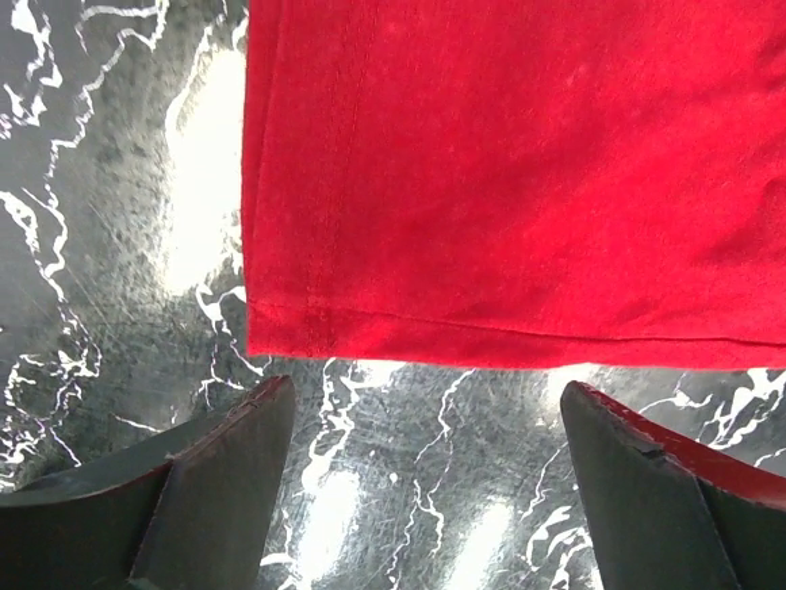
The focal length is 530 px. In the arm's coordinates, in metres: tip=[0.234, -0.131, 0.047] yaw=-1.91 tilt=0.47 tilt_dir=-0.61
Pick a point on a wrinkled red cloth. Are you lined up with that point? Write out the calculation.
Wrinkled red cloth: pixel (491, 183)
Spot straight below the gripper: (415, 345)
Offset right in the picture: about 0.023 m
Offset up in the picture: about 0.054 m
Picture right, in the arm's axes = (cos(yaw), sin(yaw)) = (cos(-1.91), sin(-1.91)) = (-0.333, -0.943)
Picture up, in the arm's axes = (-sin(yaw), cos(yaw)) = (0.943, -0.333)
Move = offset right * picture right + offset up * picture up = 0.023 * (-0.333, -0.943) + 0.054 * (0.943, -0.333) = (0.043, -0.040) m
Target = tip + move = (0.234, -0.131) + (0.043, -0.040) = (0.277, -0.171) m
Distance to move = sqrt(0.043^2 + (-0.040)^2) = 0.059 m
Lined up (within 0.02 m)? 0.059 >= 0.02, so no
